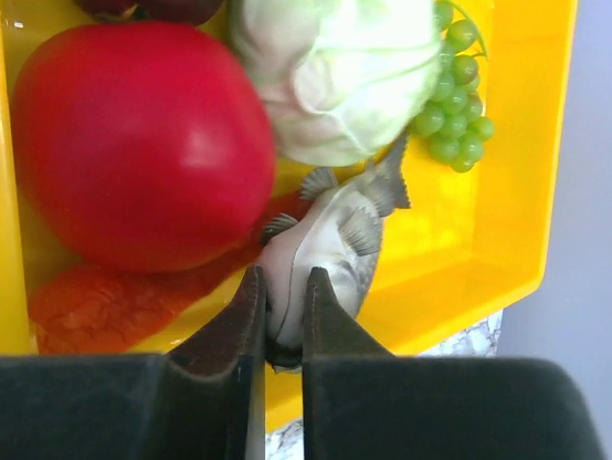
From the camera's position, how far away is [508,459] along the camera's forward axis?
29mm

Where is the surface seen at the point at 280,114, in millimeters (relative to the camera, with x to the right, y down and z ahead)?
(-9, -40, 149)

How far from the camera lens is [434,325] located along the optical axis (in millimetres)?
268

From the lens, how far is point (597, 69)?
1.416 ft

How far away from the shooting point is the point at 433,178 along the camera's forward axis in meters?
0.332

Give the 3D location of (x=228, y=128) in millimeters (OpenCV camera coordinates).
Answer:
(-23, -30, 129)

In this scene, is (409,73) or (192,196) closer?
(192,196)

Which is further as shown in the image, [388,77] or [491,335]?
[491,335]

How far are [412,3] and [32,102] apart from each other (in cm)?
12.0

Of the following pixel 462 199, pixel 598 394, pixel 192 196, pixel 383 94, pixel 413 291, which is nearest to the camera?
pixel 192 196

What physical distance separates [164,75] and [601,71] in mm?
474

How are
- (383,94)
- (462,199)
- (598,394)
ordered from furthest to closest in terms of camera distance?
(598,394) > (462,199) > (383,94)

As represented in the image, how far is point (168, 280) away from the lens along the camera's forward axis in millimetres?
166

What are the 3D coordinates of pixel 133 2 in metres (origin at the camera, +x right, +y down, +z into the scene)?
(-0.051, -0.067, 0.126)

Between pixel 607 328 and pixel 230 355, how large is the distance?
478mm

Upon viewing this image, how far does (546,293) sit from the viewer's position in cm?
47.0

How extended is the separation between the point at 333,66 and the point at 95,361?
124 mm

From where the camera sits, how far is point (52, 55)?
11.6 centimetres

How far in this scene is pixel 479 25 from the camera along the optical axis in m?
0.339

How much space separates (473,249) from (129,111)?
338 millimetres

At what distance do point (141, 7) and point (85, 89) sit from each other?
0.116ft

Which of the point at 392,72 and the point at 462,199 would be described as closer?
the point at 392,72

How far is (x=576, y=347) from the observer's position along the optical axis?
0.450 meters
